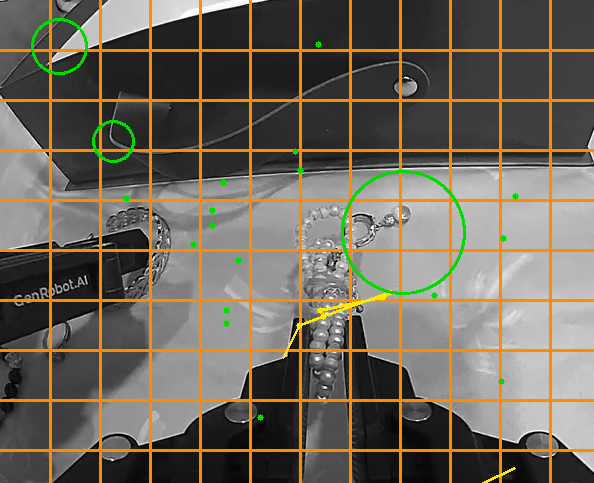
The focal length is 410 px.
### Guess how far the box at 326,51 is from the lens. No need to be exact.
15 cm

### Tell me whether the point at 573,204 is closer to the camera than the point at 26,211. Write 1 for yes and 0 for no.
1

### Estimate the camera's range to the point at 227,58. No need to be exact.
16 cm

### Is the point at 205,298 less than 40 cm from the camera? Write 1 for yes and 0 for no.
1

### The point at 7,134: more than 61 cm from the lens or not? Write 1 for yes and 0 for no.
0

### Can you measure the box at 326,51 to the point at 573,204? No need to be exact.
13 cm

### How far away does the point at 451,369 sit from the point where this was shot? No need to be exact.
14 cm

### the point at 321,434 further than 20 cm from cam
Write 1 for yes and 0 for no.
0

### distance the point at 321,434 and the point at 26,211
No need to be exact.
26 cm

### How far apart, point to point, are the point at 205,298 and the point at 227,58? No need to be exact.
10 cm

